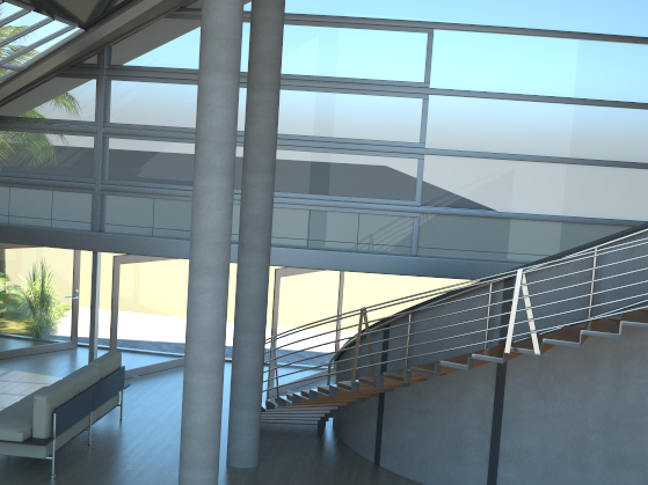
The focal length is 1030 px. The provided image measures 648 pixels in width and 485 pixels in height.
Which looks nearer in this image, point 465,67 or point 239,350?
point 239,350

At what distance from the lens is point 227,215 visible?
951 centimetres

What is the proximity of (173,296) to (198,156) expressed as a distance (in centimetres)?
785

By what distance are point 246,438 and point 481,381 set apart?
2.85m

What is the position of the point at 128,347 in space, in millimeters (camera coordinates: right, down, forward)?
(-3074, 1658, 16126)

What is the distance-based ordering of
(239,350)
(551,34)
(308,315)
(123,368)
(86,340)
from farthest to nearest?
(86,340)
(308,315)
(551,34)
(123,368)
(239,350)

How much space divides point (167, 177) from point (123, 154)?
80 centimetres

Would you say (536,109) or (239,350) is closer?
(239,350)

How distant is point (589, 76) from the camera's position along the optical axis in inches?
610

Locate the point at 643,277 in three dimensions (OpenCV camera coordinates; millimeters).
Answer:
(3242, 353, 10374)

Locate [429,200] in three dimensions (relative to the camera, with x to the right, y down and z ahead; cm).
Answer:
(160, -63, 1562)

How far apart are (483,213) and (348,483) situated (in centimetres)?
547

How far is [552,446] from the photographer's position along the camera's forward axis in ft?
35.4

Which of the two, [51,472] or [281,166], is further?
[281,166]

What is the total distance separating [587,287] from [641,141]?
19.1 feet

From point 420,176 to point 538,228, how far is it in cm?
198

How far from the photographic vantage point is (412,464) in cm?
1190

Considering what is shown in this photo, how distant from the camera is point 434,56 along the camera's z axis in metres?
15.4

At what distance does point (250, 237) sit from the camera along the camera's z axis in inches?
463

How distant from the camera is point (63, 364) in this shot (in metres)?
16.9

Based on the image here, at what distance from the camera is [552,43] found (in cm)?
1541

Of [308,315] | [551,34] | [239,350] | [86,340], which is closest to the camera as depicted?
[239,350]

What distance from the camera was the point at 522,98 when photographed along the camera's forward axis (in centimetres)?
1542
